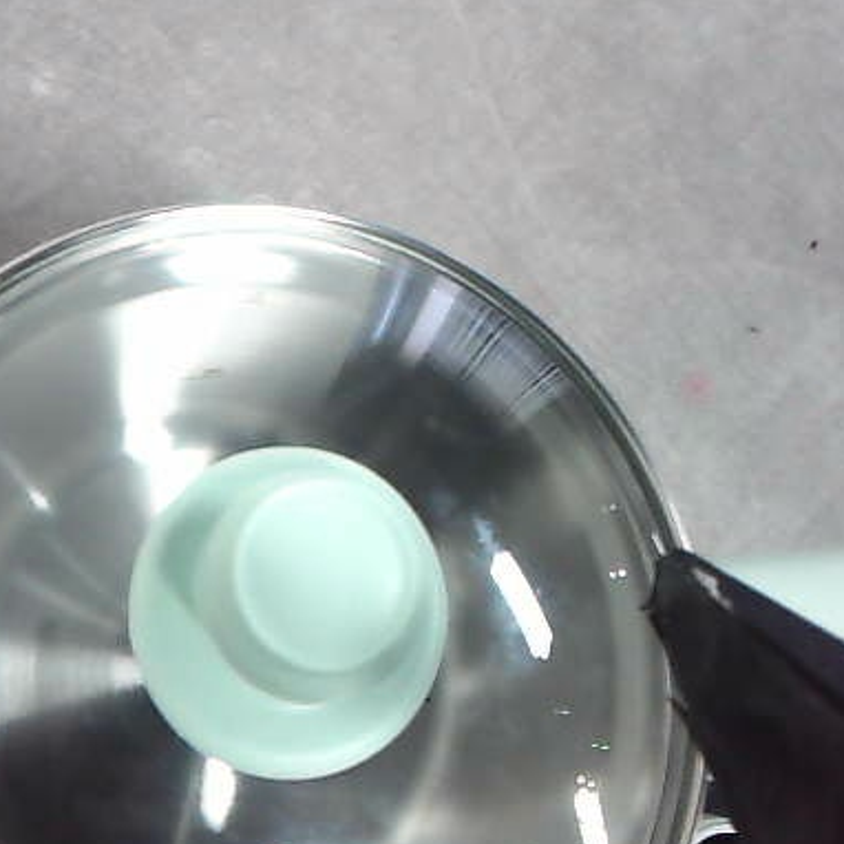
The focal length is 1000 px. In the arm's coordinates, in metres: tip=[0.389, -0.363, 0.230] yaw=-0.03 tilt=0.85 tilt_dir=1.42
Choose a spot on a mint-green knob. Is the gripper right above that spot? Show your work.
Mint-green knob: pixel (292, 602)
Spot straight below the gripper: (305, 606)
Offset right in the image ≈ -0.002 m
Offset up in the image ≈ 0.001 m
Image right, in the arm's axes = (cos(yaw), sin(yaw)) = (cos(-0.03), sin(-0.03)) = (1.000, -0.030)
Image up, in the arm's axes = (-sin(yaw), cos(yaw)) = (0.030, 1.000)
Move = offset right * image right + offset up * image up = -0.002 * (1.000, -0.030) + 0.001 * (0.030, 1.000) = (-0.002, 0.001) m
New position = tip + move = (0.389, -0.363) + (-0.002, 0.001) = (0.387, -0.362) m
Distance to move = sqrt((-0.002)^2 + 0.001^2) = 0.002 m
Lined up (within 0.02 m)? 0.002 < 0.02, so yes
